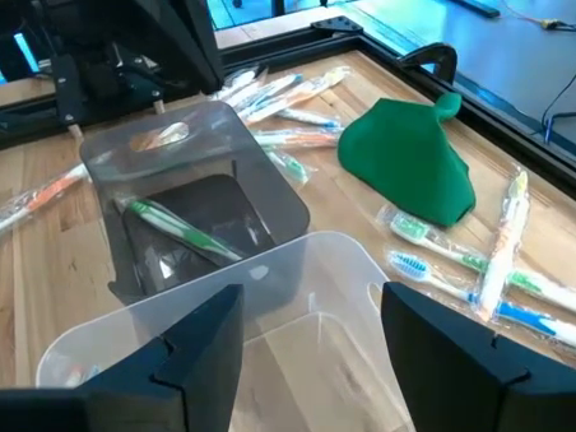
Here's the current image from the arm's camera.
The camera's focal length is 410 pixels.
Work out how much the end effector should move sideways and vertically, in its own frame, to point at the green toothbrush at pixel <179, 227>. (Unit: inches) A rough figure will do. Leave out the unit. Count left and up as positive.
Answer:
(+4, -3)
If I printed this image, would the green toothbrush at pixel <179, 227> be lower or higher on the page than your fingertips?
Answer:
higher
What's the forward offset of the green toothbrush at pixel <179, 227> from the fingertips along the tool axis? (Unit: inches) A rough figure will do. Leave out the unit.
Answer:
10
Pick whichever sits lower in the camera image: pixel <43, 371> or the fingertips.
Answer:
pixel <43, 371>
